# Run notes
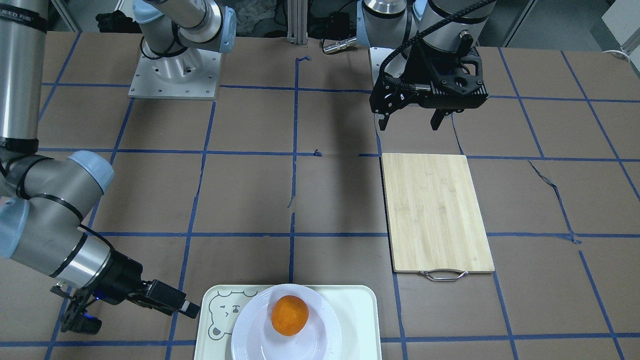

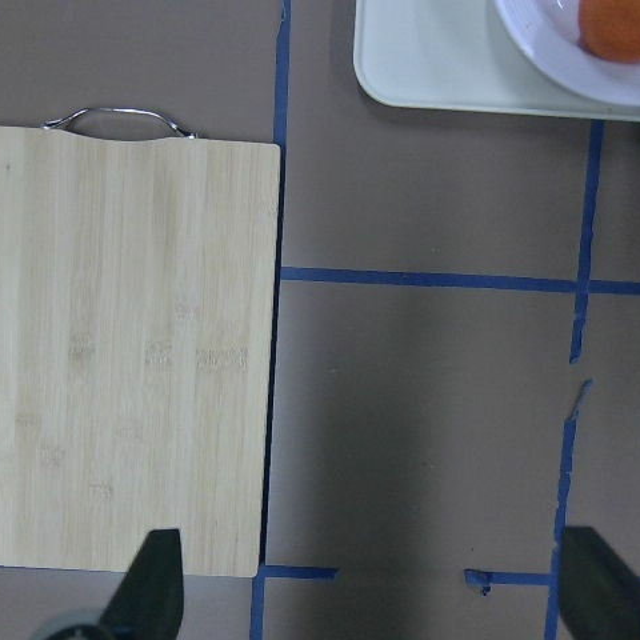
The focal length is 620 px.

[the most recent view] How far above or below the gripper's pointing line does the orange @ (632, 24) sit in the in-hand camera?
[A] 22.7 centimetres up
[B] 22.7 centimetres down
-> A
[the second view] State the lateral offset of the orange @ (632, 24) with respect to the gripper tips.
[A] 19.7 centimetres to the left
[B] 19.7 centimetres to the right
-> B
